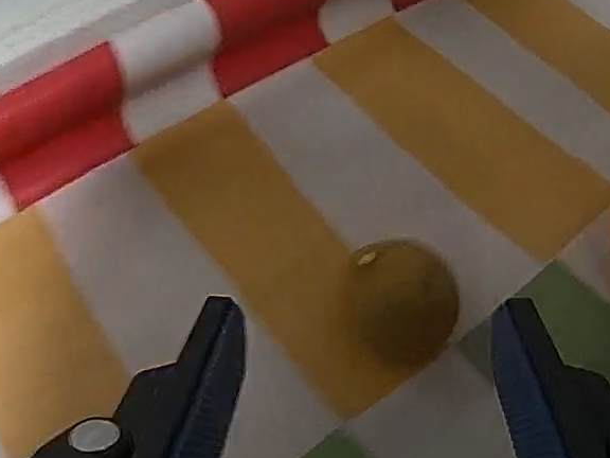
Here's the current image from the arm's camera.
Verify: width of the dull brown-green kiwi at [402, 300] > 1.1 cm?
yes

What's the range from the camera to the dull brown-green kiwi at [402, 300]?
approximately 13.6 cm

